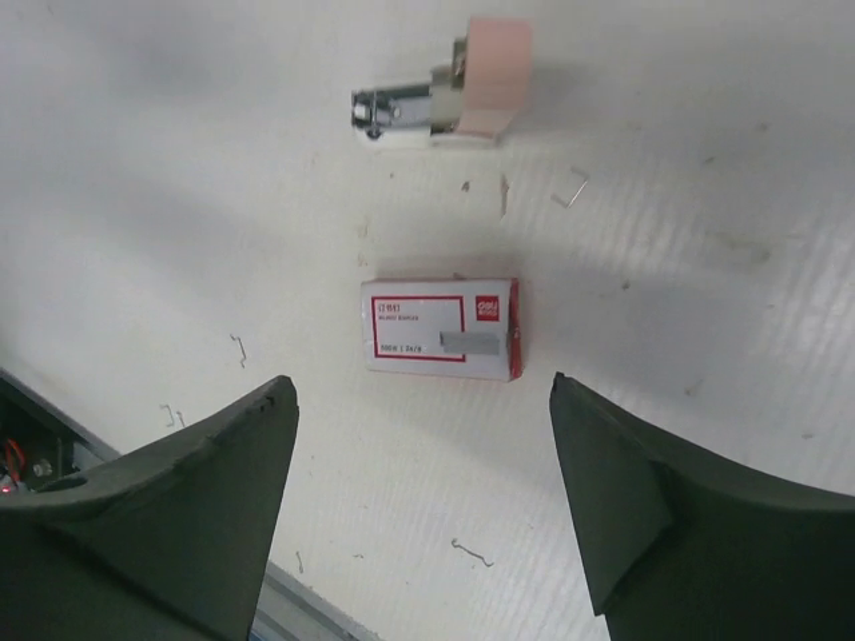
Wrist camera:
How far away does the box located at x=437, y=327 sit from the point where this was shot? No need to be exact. 8 in.
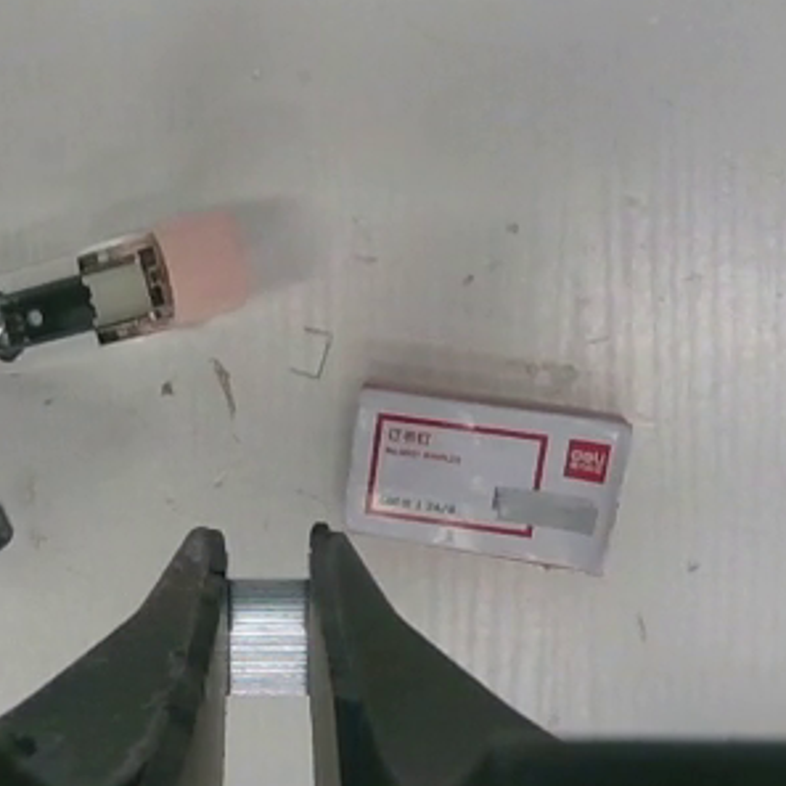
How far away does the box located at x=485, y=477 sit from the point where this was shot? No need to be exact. 10 in.
